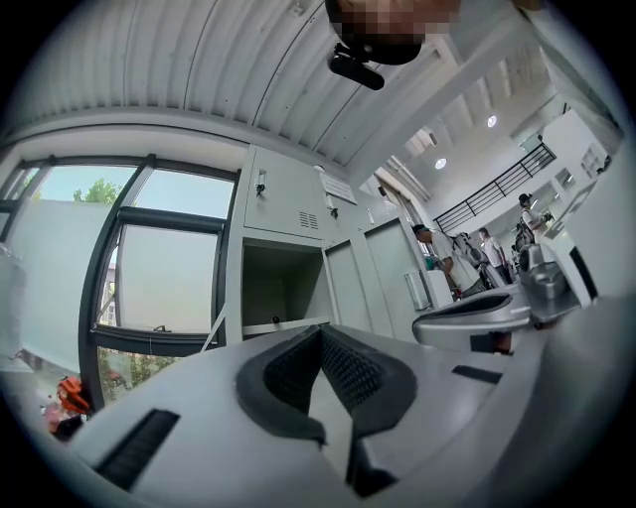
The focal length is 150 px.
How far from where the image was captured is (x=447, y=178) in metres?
4.096

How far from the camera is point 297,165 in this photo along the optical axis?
0.626 m

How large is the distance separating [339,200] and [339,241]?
309 millimetres

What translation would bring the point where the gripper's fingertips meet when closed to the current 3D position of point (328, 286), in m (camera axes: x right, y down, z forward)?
(0.021, 0.041, 0.315)

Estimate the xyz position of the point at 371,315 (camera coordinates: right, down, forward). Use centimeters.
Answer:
(13.0, 15.2, 34.4)

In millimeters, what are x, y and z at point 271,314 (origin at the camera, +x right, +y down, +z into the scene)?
(-218, 285, 662)

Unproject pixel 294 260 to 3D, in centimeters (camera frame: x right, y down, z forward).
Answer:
(-8.4, 2.4, 53.1)

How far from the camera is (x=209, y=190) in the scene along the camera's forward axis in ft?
3.720

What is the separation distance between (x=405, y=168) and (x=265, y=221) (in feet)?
17.719

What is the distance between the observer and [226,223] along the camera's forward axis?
101.4 cm

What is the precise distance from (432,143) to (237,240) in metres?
5.673

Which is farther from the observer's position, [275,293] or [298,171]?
[275,293]

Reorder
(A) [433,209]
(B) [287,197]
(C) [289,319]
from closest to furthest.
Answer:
1. (B) [287,197]
2. (C) [289,319]
3. (A) [433,209]

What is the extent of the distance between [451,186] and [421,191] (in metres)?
1.147

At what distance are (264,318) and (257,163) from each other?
65.8cm

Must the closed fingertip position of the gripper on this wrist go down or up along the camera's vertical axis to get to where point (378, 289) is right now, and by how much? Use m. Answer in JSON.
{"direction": "down", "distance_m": 0.034}

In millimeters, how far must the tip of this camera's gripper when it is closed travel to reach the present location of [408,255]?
310

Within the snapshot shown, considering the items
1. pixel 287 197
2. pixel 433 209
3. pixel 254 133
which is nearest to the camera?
pixel 287 197

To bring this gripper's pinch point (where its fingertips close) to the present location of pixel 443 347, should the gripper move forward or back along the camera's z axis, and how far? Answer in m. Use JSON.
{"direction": "back", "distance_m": 0.029}

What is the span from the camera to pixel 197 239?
3.094ft

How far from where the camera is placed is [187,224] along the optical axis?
862mm

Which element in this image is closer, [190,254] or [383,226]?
[383,226]

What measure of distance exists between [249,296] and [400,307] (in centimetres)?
60.3

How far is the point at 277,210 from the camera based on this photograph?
17.57 inches

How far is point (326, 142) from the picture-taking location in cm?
147.4

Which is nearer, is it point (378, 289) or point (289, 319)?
point (378, 289)

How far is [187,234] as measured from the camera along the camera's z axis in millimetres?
906
